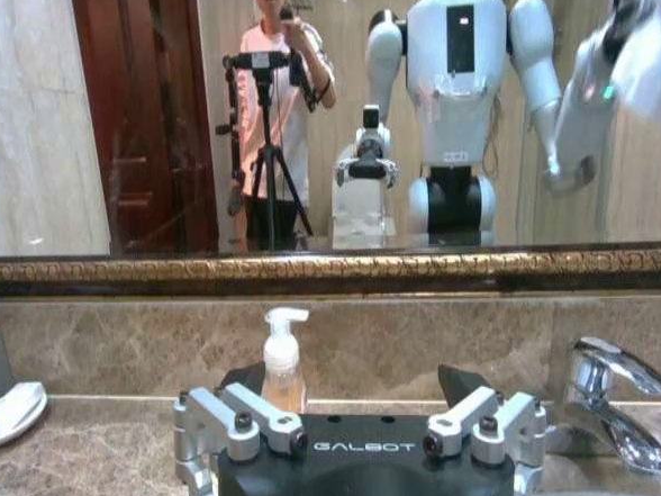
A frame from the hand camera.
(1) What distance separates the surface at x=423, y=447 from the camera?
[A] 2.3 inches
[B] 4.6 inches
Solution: B
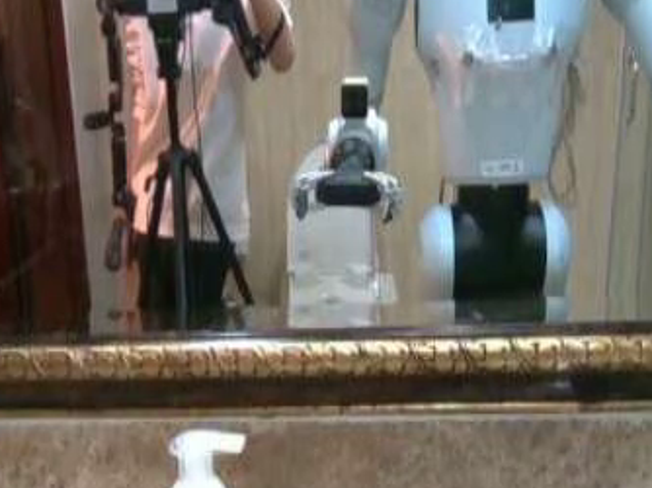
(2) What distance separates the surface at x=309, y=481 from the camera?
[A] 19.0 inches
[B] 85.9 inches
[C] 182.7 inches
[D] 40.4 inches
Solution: A
